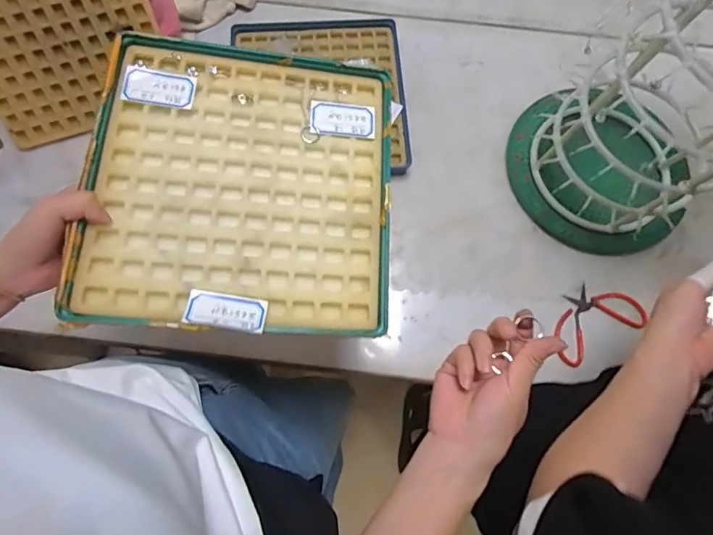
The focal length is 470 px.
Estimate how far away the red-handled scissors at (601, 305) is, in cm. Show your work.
Edges: (559, 357), (642, 306)
Real span across the line of sight ≈ 13.3 cm
Apparent span = sqrt((642 - 559)^2 + (357 - 306)^2) = 97 px
Depth = focal length * real span / apparent span = 470 * 13.3 / 97 = 64.4 cm
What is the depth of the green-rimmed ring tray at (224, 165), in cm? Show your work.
Edges: (80, 178), (390, 178)
Real span across the line of sight ≈ 28.8 cm
Apparent span = 390 - 80 = 310 px
Depth = focal length * real span / apparent span = 470 * 28.8 / 310 = 43.7 cm
